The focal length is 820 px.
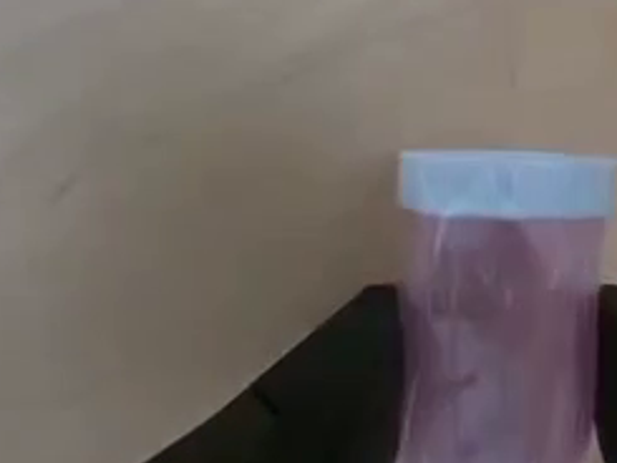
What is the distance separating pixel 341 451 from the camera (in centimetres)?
7.2

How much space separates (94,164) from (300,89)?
1.07 inches

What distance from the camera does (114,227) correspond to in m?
0.105

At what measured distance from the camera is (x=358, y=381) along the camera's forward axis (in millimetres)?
80

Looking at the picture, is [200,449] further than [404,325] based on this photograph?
No

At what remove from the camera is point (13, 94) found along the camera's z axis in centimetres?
10.1

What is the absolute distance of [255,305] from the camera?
109mm

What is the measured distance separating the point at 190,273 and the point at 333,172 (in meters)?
0.022

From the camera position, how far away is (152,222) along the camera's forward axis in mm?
105

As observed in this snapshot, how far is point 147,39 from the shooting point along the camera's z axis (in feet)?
0.337

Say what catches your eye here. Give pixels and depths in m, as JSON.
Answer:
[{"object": "slim purple vial", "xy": [497, 418], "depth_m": 0.098}, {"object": "white cap", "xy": [507, 179], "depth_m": 0.095}]

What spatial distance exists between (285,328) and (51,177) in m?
0.035

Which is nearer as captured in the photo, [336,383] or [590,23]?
[336,383]

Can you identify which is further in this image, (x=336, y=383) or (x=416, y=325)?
(x=416, y=325)

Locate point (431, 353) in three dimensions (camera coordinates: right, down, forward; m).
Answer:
(0.015, 0.015, 0.099)

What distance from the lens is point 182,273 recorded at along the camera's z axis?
107 mm

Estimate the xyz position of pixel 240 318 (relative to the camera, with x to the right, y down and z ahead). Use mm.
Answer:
(-8, 11, 109)

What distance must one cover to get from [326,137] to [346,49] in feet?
0.039
